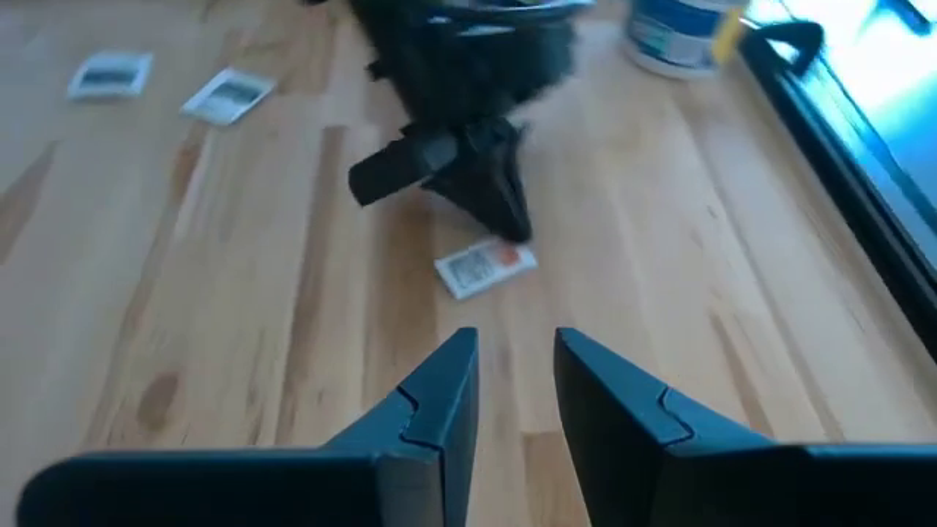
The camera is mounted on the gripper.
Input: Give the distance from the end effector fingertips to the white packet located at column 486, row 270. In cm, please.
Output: 21 cm
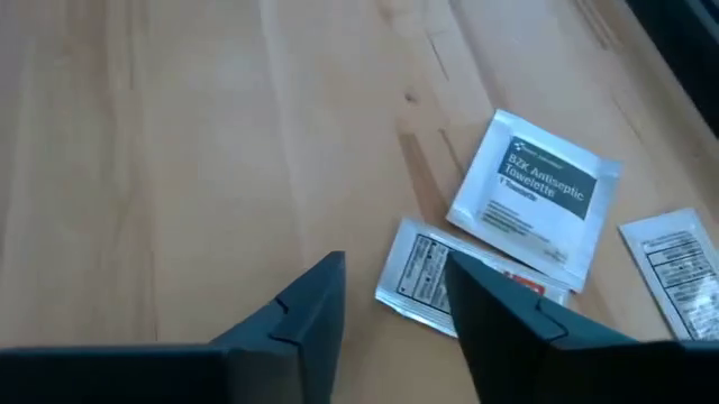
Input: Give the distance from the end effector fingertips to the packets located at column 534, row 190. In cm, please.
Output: 7 cm
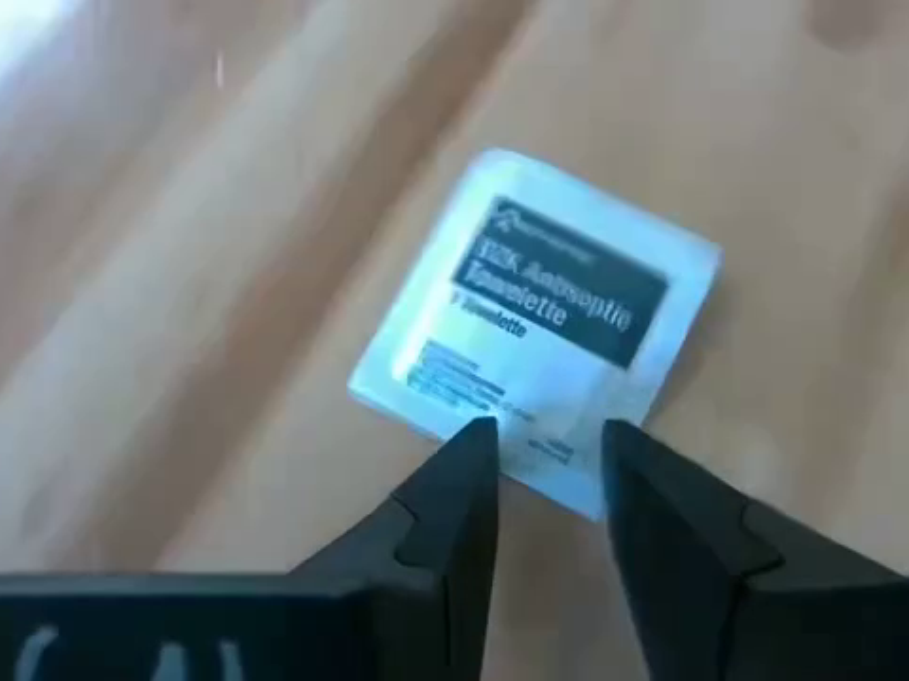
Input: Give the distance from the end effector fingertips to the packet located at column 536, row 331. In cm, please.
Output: 2 cm
